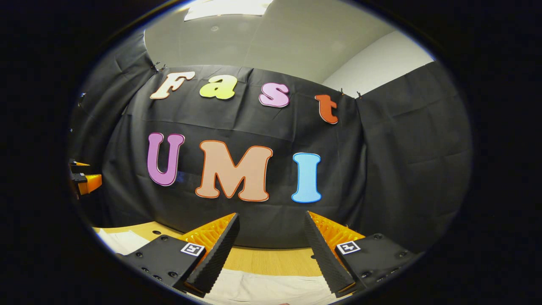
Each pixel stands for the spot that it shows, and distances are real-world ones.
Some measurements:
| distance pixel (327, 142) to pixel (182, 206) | 93 centimetres. |
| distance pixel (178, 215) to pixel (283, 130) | 80 centimetres. |
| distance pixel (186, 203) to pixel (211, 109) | 62 centimetres. |
